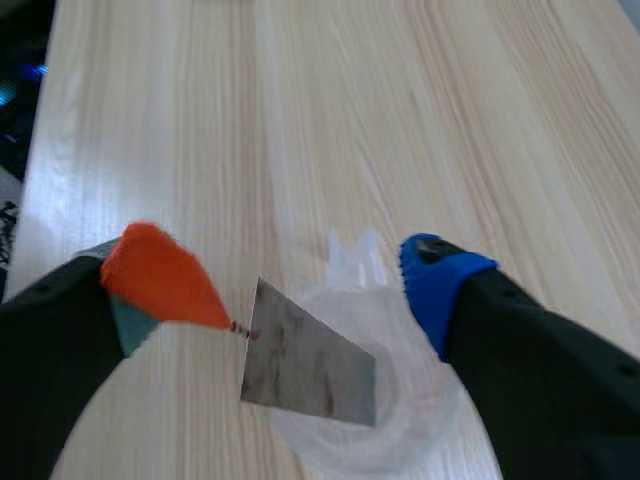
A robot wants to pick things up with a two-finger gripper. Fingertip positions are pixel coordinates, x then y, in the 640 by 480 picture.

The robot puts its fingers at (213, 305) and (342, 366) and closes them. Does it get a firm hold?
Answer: No

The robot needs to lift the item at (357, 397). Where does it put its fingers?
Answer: [[261, 430], [297, 281]]

